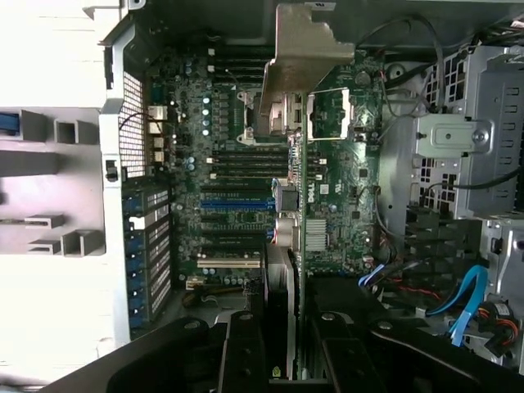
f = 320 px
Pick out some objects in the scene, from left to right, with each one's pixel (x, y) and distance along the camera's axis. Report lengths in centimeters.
1. green motherboard: [221, 159], 43.2 cm
2. blue cable: [457, 331], 29.8 cm
3. blue cable: [472, 273], 34.9 cm

